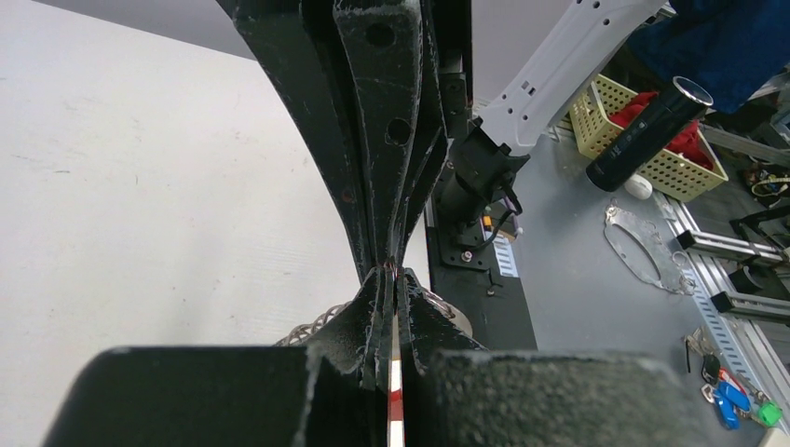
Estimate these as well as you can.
<question>Is the claim 'the black torch is not on the left side of the photo' correct?
A. yes
B. no</question>
<answer>A. yes</answer>
<question>In standard image coordinates, is the x value of the black torch less than half the image width?
A. yes
B. no</question>
<answer>B. no</answer>
<question>If air were blown at the yellow basket @ [678, 177] from the photo's middle outward, which way would the yellow basket @ [678, 177] be pushed, left or right?
A. left
B. right</question>
<answer>B. right</answer>
